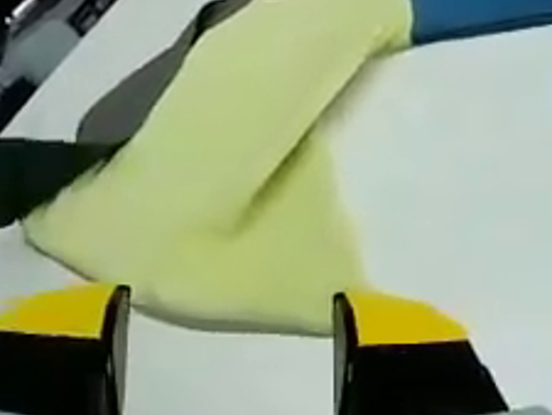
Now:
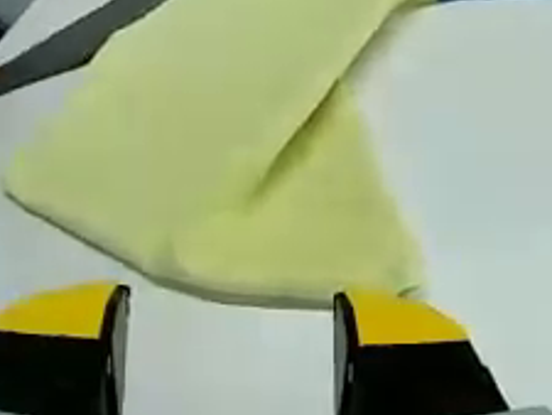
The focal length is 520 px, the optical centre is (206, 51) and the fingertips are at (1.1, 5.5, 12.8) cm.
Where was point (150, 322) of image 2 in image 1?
[141, 346]
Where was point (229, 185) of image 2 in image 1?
[211, 221]
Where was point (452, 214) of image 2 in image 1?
[409, 246]
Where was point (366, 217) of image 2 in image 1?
[331, 252]
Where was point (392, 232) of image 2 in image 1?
[354, 267]
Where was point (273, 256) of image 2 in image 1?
[249, 288]
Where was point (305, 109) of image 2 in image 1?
[282, 150]
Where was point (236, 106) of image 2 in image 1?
[226, 153]
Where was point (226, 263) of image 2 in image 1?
[207, 294]
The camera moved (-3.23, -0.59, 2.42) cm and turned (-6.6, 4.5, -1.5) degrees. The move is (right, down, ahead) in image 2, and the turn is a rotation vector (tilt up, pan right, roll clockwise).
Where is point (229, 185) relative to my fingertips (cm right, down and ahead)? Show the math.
Same point in image 1: (211, 221)
Lens distortion: small
With the camera's turn undone = (211, 221) rotated by (6.6, -4.5, 1.5) degrees = (167, 157)
Parallax in x = 167 - 229 = -62 px
Pixels from centre = 167 - 206 = -39 px
Depth = (focal length * move right - pixels from centre * move ahead) / parallax = (520 * (-3.23) - (-39) * 2.42) / (-62) = (-1679.6 - (-94.38)) / (-62) = -1585.22 / (-62) = 25.6 cm
Right of the camera ≈ 1.2 cm
Down from the camera ≈ 6.8 cm
From the fingertips = (right, down, depth) - fingertips = (1.2, 6.8, 25.6) - (1.1, 5.5, 12.8) = (0.1, 1.3, 12.8) cm
Between the fingers? no
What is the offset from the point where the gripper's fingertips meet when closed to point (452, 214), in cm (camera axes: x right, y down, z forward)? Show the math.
Same point in image 1: (409, 246)
Lens distortion: too large to triangulate
Depth by eye ≈ 18.6 cm
Right of the camera ≈ 10.0 cm
Down from the camera ≈ 6.6 cm
From the fingertips = (right, down, depth) - fingertips = (10.0, 6.6, 18.6) - (1.1, 5.5, 12.8) = (8.9, 1.1, 5.8) cm
Between the fingers? no
